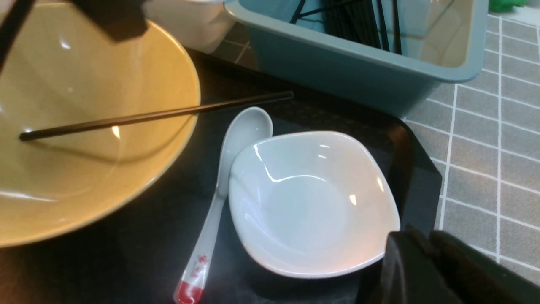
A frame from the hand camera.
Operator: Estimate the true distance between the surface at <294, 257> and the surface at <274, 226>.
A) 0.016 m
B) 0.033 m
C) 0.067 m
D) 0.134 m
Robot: B
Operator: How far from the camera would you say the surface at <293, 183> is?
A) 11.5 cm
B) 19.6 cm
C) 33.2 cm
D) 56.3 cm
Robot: C
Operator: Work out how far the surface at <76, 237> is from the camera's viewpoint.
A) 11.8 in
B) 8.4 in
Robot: A
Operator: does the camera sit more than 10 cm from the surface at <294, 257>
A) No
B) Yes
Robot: B
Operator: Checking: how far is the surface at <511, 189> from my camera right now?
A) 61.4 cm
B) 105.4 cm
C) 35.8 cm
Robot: C
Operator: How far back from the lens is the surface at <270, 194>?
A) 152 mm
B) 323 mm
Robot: B
